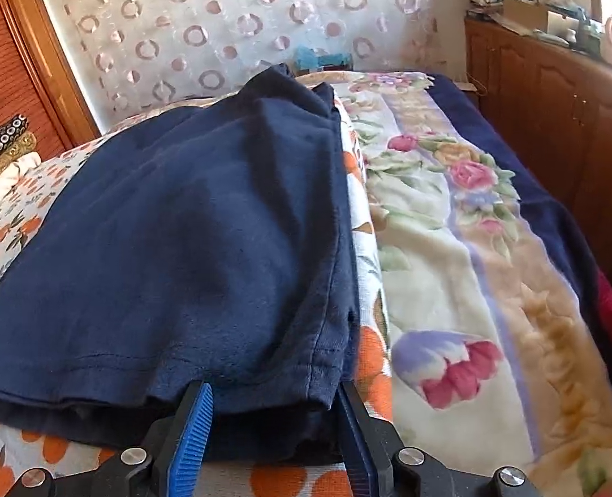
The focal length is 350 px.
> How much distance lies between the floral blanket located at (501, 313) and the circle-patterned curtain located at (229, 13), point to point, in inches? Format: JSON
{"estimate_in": 82.0}
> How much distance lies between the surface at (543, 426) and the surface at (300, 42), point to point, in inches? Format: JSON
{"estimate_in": 84.5}
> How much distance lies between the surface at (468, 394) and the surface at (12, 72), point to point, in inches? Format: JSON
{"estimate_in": 65.4}
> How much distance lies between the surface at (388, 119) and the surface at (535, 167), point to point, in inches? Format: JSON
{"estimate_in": 35.5}
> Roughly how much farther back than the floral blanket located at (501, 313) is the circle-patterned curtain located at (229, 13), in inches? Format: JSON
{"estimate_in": 50.9}
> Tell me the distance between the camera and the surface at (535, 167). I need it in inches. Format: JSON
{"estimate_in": 54.3}
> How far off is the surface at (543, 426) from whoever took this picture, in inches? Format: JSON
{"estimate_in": 11.9}
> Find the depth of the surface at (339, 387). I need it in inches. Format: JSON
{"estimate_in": 4.1}
